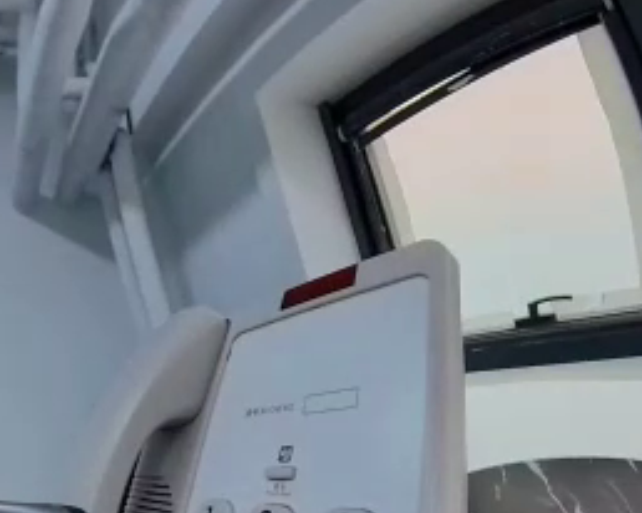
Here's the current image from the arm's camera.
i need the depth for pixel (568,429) 85.2 cm.
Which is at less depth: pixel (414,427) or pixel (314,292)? Pixel (414,427).
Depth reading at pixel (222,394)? 12.3 cm.
